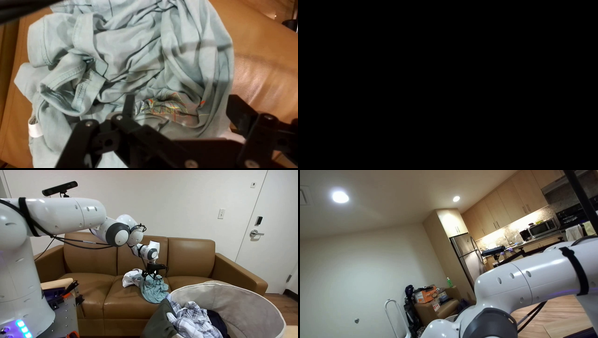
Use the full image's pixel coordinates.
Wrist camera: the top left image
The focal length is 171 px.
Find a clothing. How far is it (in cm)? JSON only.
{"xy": [132, 53], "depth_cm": 21.3}
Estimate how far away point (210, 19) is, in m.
0.219
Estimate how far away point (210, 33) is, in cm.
21.4
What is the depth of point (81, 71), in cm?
20.0
